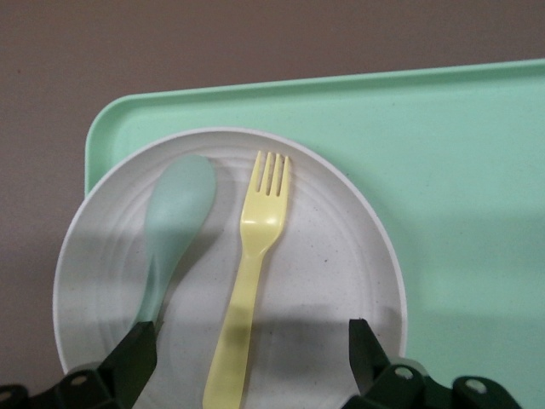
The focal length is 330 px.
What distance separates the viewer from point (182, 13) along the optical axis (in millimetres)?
222

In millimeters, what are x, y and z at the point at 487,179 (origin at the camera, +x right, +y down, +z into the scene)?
(117, -15, 180)

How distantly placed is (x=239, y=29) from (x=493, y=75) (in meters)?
0.15

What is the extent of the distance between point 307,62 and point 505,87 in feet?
0.37

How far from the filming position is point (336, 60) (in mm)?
202

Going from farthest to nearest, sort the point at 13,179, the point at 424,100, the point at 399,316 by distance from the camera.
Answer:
the point at 13,179
the point at 424,100
the point at 399,316

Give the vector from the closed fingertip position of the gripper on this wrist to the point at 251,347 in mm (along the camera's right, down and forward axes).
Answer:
(-3, 23, 29)

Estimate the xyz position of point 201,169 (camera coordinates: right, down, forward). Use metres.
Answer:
(-0.041, -0.021, 0.187)

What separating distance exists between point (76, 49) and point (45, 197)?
0.11 metres

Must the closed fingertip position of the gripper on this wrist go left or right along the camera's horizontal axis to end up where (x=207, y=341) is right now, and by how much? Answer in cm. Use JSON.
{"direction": "left", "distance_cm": 3.0}

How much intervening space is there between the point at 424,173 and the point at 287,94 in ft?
0.30

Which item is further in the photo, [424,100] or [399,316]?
[424,100]

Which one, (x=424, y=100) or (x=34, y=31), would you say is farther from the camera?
(x=34, y=31)

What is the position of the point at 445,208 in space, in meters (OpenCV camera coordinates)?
(0.096, 0.001, 0.183)

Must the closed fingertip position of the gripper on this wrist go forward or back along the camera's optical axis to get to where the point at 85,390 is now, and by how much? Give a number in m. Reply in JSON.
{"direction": "back", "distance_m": 0.065}

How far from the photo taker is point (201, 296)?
0.20 meters

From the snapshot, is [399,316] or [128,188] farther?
[128,188]

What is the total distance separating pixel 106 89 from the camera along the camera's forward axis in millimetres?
227

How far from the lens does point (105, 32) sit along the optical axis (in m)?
0.23

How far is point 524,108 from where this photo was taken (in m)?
0.18

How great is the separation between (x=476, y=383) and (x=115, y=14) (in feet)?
0.94

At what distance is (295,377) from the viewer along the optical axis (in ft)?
0.62

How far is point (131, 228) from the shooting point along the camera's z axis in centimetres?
20.2

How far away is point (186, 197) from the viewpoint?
7.18 inches

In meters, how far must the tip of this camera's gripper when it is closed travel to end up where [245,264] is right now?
0.04

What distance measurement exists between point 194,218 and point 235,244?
3.0cm

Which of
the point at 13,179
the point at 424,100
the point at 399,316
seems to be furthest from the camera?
the point at 13,179
